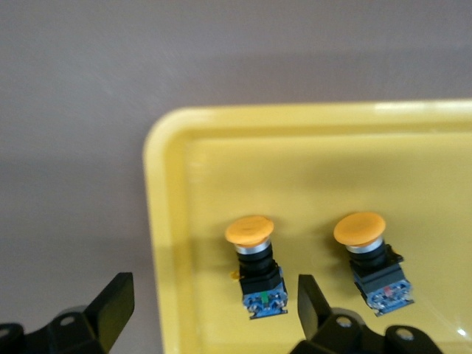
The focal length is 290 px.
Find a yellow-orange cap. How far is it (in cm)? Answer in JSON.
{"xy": [359, 228], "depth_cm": 22.0}
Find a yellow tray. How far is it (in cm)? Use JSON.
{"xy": [304, 166], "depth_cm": 23.4}
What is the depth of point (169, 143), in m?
0.210
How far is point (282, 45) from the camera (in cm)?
21.6
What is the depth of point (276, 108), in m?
0.203
